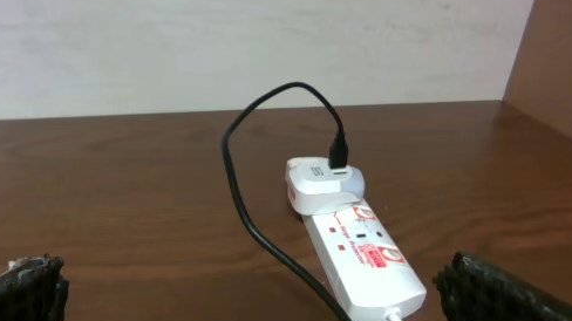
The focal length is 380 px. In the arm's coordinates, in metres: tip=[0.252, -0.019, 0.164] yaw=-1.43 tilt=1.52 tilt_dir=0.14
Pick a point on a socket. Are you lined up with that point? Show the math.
Socket: at (361, 252)
Spot straight below the gripper: below the picture
Error right in the picture ≈ 0.090 m
Error up in the picture ≈ 0.167 m
Picture right, in the arm's axes = (cos(yaw), sin(yaw)) = (cos(-1.43), sin(-1.43)) = (0.140, -0.990)
Picture up, in the arm's axes = (-sin(yaw), cos(yaw)) = (0.990, 0.140)
Move = error right · picture right + error up · picture up = 0.090 · (0.140, -0.990) + 0.167 · (0.990, 0.140) = (0.178, -0.066) m
Goal = tip + move = (0.252, -0.019) + (0.178, -0.066) = (0.430, -0.085) m
Length of the move = √(0.178² + (-0.066)²) = 0.190 m
Lined up (within 0.02 m)? 0.190 ≥ 0.02, so no
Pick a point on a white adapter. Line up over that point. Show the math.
White adapter: at (317, 184)
Spot straight below the gripper: below the picture
Error right in the picture ≈ 0.061 m
Error up in the picture ≈ 0.225 m
Picture right, in the arm's axes = (cos(yaw), sin(yaw)) = (cos(-1.43), sin(-1.43)) = (0.140, -0.990)
Picture up, in the arm's axes = (-sin(yaw), cos(yaw)) = (0.990, 0.140)
Move = error right · picture right + error up · picture up = 0.061 · (0.140, -0.990) + 0.225 · (0.990, 0.140) = (0.231, -0.029) m
Goal = tip + move = (0.252, -0.019) + (0.231, -0.029) = (0.483, -0.048) m
Length of the move = √(0.231² + (-0.029)²) = 0.233 m
Lined up already (within 0.02 m)? 0.233 ≥ 0.02, so no
